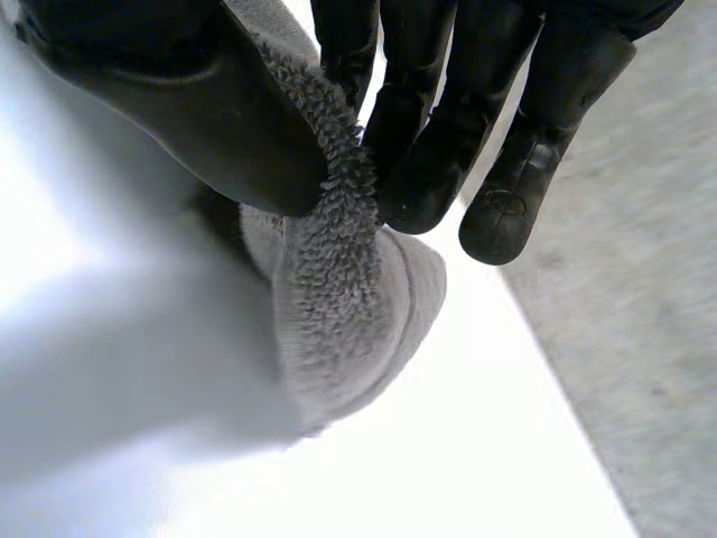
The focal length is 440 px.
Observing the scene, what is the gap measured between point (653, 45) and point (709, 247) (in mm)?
245

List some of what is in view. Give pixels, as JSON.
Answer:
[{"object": "towel", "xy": [337, 291]}]

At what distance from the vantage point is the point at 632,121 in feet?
1.75

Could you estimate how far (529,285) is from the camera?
62.3 centimetres

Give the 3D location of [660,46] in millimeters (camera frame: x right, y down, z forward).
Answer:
(357, -256, 510)

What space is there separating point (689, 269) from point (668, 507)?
300 mm

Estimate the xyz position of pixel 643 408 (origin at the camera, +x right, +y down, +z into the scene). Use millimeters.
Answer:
(366, 182, 554)

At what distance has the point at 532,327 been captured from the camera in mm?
623

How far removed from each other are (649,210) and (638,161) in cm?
6.0

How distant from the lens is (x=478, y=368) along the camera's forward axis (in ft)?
1.48

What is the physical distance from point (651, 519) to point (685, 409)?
155 millimetres

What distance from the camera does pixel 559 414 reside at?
1.846 ft

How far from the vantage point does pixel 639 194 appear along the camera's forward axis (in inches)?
21.13

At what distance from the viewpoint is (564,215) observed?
58.8 centimetres

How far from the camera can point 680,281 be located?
520mm
